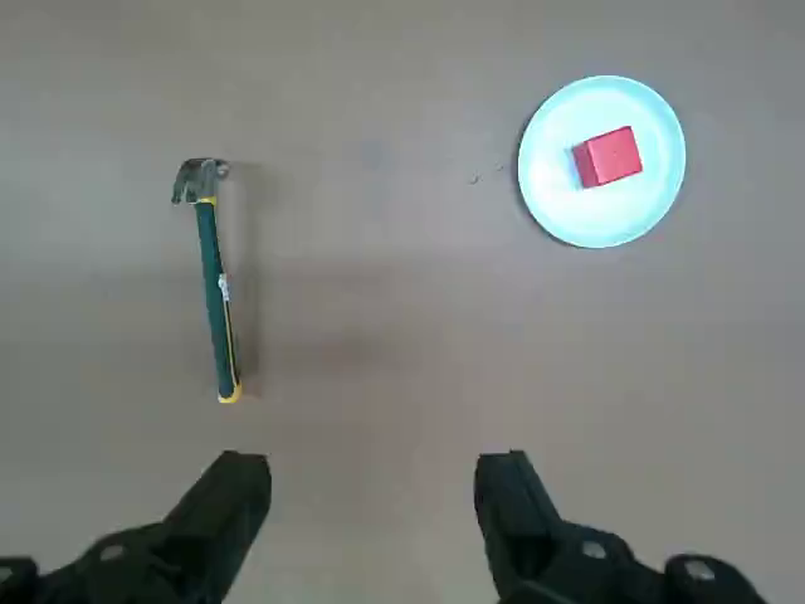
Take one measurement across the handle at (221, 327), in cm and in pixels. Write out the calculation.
Real size ≈ 23.8 cm
Opposite edges: (205, 198), (231, 403)
Apparent size = √((231 − 205)² + (403 − 198)²) = 207 px
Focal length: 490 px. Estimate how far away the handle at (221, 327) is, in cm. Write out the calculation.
Depth = focal length × real size ÷ apparent size = 490 × 23.8 ÷ 207 = 56.3 cm
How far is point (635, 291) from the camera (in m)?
0.576
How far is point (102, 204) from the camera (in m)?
0.569
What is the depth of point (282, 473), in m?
0.623
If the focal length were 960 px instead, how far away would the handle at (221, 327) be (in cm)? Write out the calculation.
Depth = focal length × real size ÷ apparent size = 960 × 23.8 ÷ 207 = 110.4 cm
